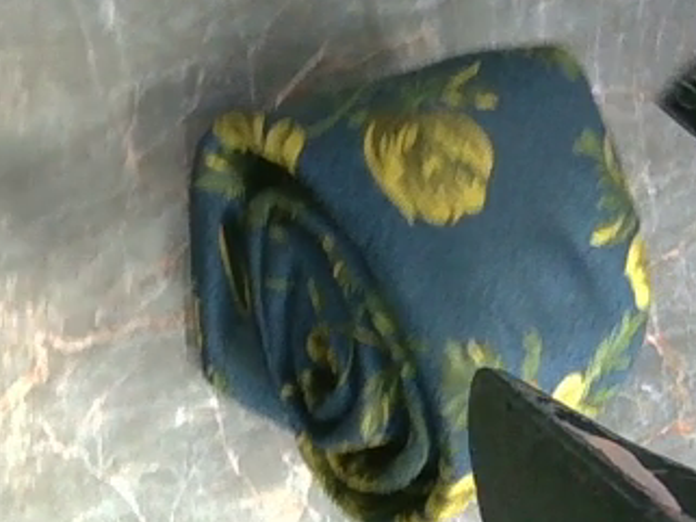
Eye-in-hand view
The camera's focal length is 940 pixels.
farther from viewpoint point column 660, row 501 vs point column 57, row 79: point column 57, row 79
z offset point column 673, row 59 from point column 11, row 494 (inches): 3.6
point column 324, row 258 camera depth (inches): 6.7
